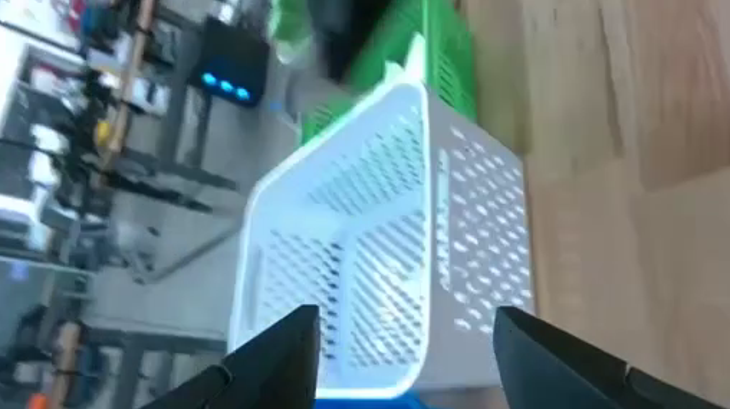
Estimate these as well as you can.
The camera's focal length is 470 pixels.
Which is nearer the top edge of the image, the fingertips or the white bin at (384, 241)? the white bin at (384, 241)
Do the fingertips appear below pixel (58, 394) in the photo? no
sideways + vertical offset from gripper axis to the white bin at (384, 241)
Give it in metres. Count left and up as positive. (0.005, -0.059)
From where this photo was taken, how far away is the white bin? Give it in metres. 0.348
